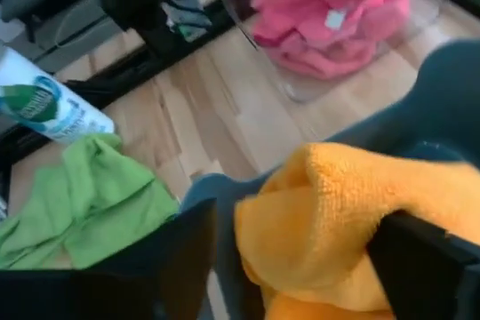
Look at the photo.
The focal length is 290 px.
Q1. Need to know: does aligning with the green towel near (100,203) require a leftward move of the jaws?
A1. yes

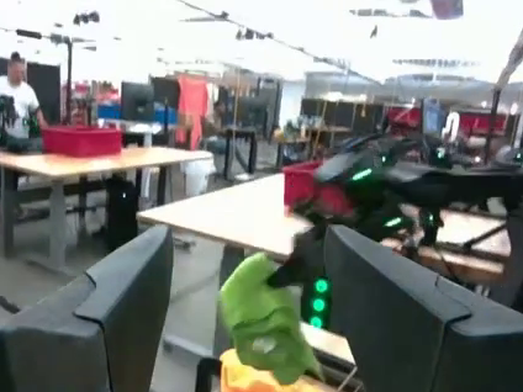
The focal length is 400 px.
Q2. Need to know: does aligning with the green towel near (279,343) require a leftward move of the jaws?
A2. no

